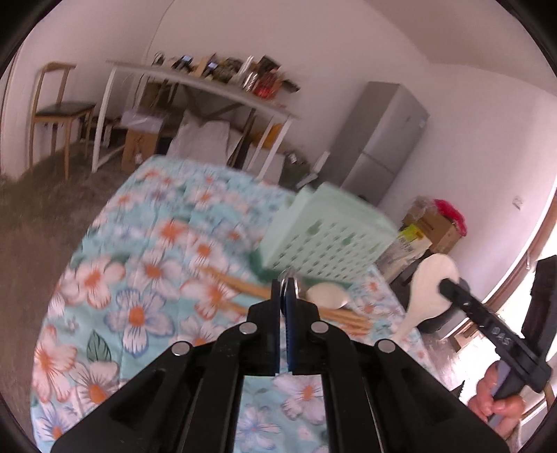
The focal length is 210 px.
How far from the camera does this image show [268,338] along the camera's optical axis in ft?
0.24

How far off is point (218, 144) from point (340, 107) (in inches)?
56.84

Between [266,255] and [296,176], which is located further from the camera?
[296,176]

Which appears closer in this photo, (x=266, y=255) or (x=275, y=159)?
(x=266, y=255)

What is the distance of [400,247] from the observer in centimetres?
146.1

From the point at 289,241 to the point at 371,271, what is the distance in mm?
276

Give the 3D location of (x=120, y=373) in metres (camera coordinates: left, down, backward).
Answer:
(0.124, 0.109, -0.106)

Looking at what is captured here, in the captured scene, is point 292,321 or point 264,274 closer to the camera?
point 292,321

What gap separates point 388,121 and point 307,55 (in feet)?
3.47

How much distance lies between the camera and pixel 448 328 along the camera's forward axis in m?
1.24

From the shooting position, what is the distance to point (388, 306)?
0.36 meters

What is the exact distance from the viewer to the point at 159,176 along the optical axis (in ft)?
1.18

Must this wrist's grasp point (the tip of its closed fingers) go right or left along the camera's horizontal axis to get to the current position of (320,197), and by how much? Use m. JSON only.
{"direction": "right", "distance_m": 0.046}

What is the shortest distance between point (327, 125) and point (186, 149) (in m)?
1.54

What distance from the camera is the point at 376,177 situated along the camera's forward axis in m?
1.97

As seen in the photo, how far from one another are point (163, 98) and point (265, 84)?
0.94m

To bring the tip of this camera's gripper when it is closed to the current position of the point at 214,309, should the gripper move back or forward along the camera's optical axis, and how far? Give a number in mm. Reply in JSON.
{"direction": "forward", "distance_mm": 76}

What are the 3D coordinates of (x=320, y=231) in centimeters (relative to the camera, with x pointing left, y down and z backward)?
(-5.1, -0.4, -25.8)

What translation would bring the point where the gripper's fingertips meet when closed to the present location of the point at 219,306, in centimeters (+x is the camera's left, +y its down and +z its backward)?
(6.2, 4.1, -8.1)

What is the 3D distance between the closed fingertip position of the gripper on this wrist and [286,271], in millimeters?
163

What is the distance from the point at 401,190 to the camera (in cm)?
202.7

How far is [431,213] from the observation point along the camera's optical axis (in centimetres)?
139.1

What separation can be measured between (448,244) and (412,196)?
754mm

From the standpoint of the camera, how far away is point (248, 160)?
5.824 ft

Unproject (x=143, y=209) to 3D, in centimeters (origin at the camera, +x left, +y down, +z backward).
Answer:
(19.6, -3.7, -26.5)

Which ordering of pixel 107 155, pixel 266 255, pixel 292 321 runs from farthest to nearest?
pixel 107 155 → pixel 266 255 → pixel 292 321

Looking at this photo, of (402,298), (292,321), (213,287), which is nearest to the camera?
(292,321)
